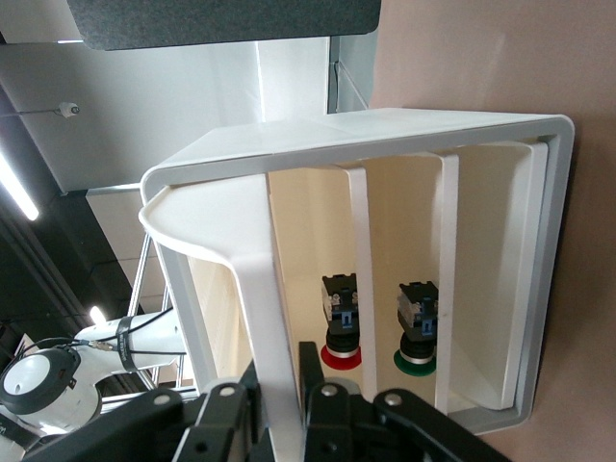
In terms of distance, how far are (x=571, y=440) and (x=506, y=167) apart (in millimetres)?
227

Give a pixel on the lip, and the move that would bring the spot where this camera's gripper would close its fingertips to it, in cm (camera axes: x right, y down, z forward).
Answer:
(259, 290), offset (-0.6, -4.4, -4.4)

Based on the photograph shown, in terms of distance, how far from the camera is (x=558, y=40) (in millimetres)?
268

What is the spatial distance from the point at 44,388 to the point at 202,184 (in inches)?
22.65

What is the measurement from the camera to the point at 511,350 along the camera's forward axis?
32.7 centimetres

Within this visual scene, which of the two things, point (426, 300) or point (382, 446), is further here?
point (426, 300)

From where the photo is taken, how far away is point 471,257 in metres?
0.318

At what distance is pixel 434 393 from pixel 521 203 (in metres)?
0.183

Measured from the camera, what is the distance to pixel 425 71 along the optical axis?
475 mm

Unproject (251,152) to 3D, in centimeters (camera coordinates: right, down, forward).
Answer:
(-3.8, -5.2, 23.6)

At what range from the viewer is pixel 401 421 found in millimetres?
103

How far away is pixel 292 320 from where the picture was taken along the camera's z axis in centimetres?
33.3

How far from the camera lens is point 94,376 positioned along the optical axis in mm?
668

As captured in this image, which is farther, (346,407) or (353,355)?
(353,355)

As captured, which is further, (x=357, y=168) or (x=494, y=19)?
(x=494, y=19)

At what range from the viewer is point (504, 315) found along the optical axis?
328 mm

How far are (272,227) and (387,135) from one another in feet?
0.448

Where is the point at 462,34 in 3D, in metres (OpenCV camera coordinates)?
(0.158, -0.210, 0.386)
